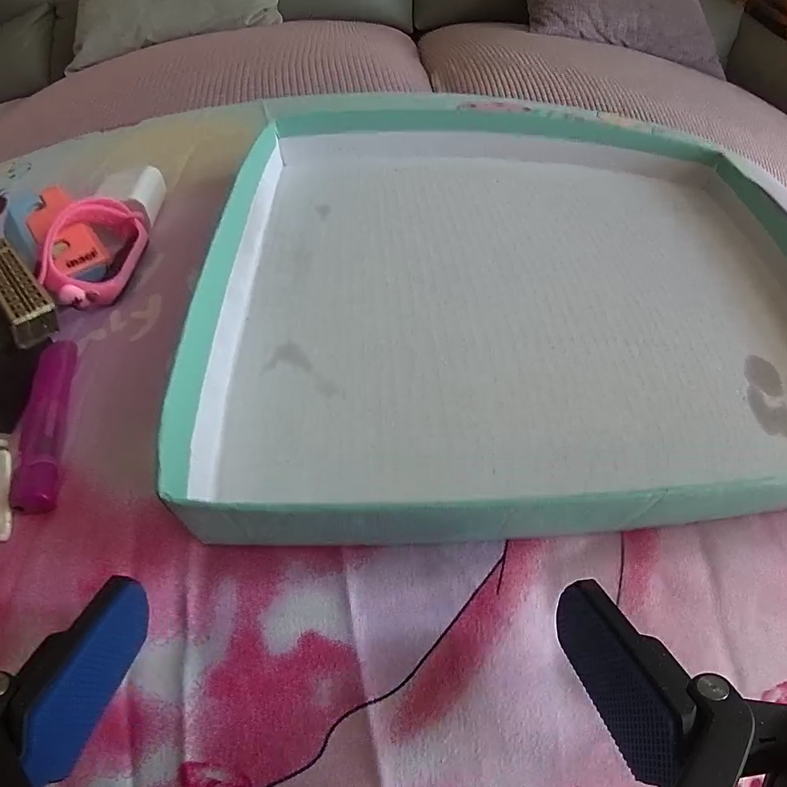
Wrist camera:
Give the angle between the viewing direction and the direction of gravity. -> 38°
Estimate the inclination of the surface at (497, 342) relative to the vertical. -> 88°
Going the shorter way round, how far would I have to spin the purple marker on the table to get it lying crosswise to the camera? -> 76°
